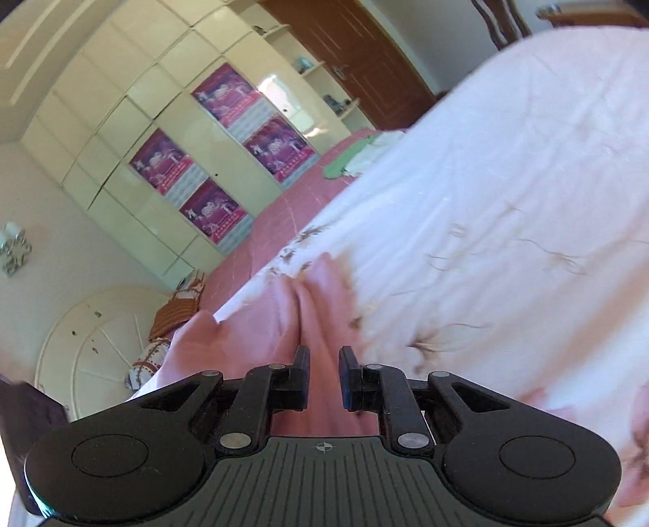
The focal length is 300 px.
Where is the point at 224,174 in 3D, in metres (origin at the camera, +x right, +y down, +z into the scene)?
(-0.796, -0.840, 2.183)

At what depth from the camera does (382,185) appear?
371mm

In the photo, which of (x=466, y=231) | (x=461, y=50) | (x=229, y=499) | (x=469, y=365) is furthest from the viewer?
(x=461, y=50)

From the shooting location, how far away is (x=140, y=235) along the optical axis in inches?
85.70

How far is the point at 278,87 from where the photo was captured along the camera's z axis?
1970mm

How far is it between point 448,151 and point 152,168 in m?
2.38

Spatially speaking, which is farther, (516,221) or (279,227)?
(279,227)

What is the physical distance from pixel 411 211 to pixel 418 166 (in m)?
0.09

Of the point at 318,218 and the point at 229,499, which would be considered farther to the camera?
the point at 318,218

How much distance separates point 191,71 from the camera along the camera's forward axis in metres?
1.72

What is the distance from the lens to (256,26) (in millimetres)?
1815

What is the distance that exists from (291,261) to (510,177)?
285mm

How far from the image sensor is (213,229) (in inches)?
92.19

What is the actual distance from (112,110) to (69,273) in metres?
1.32

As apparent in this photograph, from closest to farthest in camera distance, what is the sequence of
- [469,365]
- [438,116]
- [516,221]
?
[469,365], [516,221], [438,116]

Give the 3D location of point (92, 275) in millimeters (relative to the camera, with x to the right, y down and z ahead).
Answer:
(-1625, -41, 1647)

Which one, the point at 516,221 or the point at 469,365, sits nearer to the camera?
the point at 469,365

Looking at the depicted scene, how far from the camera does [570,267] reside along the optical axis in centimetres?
13.7

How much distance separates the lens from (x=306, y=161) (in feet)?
7.50

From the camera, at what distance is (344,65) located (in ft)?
7.63

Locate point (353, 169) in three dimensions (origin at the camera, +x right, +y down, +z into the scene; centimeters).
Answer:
(11.8, -47.8, 122.3)

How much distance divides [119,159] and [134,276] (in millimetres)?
973
